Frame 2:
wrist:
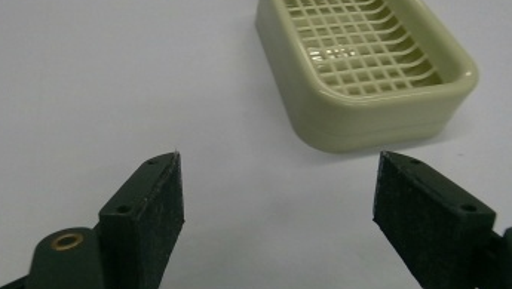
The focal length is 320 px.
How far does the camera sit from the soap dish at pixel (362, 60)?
17.3 cm.
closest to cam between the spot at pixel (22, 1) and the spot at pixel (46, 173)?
The spot at pixel (46, 173).
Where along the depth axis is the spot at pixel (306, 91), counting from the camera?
14.5 cm.
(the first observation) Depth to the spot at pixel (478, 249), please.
6.8 cm.
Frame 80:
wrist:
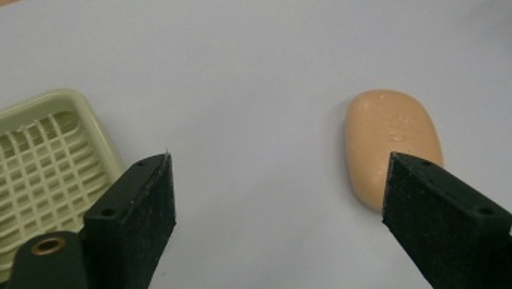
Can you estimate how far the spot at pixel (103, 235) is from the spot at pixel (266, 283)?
12.3 cm.
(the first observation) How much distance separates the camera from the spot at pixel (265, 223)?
13.6 cm.
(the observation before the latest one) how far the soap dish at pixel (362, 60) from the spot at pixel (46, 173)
16.5 cm.
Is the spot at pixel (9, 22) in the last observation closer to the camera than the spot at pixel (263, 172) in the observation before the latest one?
No.
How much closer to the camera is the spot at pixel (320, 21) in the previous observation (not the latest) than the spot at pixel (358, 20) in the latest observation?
11.2 cm.
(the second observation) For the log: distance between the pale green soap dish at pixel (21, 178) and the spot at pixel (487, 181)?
28.6 cm.
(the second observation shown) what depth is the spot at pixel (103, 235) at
6.5 cm.
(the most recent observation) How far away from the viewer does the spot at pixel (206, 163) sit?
21.2 cm.
